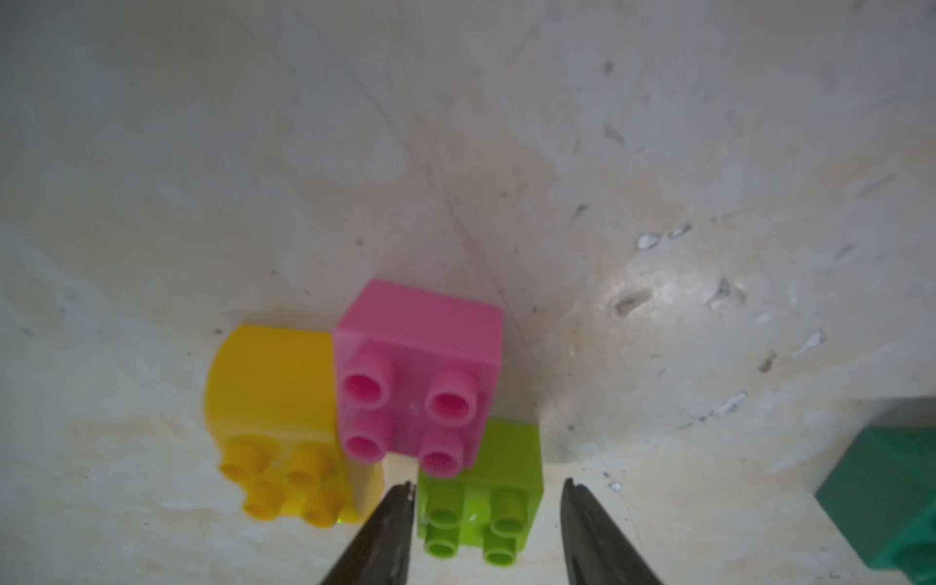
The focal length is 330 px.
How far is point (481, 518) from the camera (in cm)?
8.4
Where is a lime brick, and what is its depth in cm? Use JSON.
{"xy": [481, 486], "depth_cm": 7.9}
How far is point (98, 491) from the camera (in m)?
0.13
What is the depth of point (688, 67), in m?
0.05
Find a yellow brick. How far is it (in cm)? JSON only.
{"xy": [274, 399], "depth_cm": 7.5}
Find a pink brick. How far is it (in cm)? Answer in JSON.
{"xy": [415, 364], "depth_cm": 6.2}
